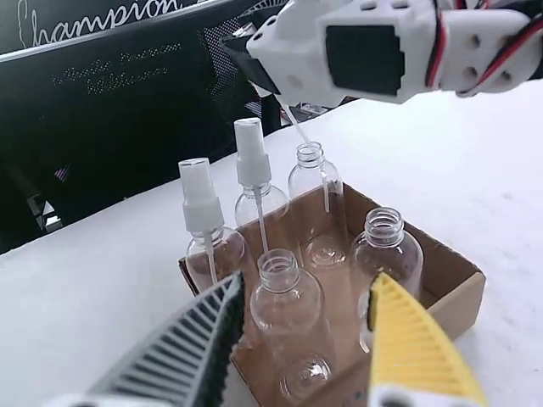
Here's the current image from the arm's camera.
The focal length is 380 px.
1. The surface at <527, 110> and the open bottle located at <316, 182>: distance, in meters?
0.372 meters
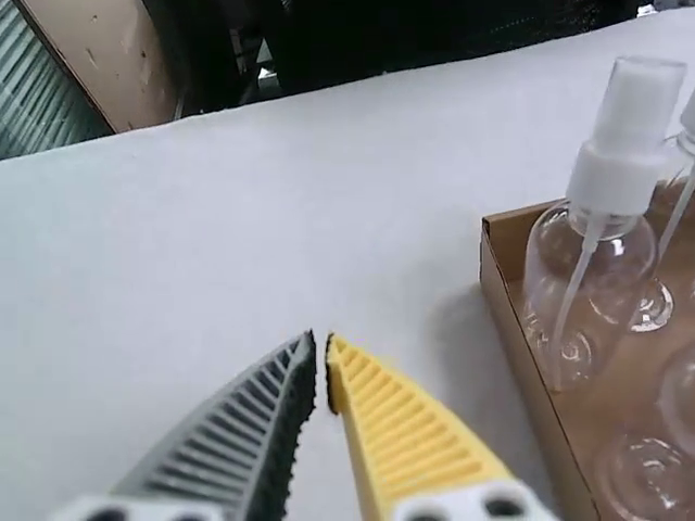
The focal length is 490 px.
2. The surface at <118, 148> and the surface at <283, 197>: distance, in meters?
0.165 meters
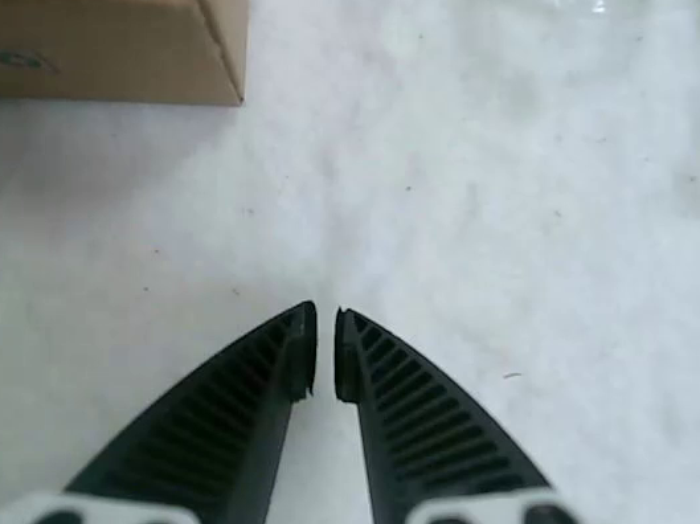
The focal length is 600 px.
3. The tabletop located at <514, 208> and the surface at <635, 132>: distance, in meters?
0.039 meters
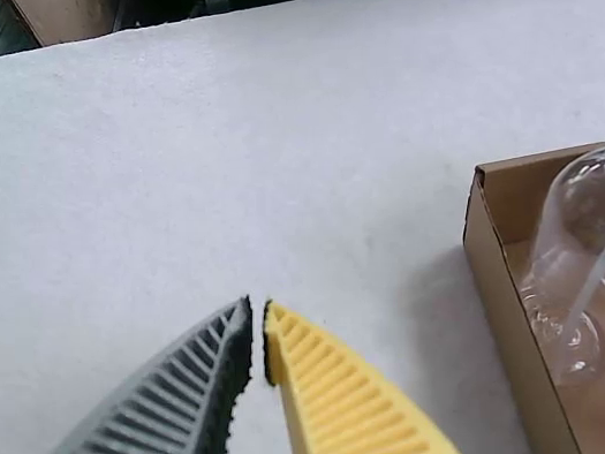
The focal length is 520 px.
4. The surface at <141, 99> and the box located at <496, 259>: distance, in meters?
0.261 meters
